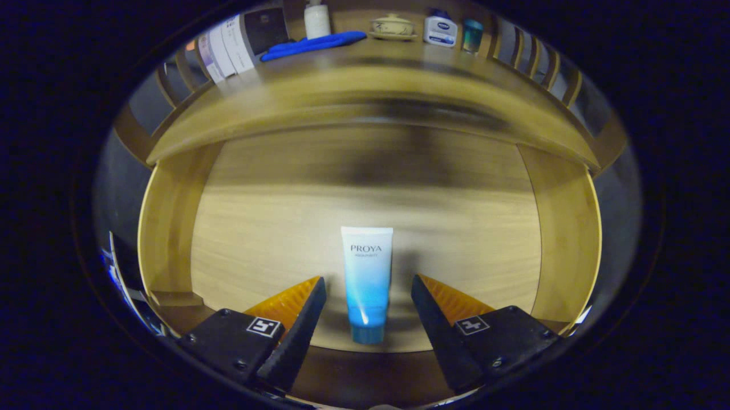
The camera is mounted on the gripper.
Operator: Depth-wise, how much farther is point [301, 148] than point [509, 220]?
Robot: 40 millimetres
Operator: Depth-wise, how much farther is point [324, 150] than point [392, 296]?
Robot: 51 millimetres
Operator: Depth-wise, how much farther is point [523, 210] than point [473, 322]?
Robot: 92 millimetres
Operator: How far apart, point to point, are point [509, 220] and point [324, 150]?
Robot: 221 millimetres
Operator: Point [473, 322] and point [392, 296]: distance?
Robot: 86 millimetres
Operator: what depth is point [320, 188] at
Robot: 174 millimetres
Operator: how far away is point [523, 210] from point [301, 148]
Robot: 273 millimetres
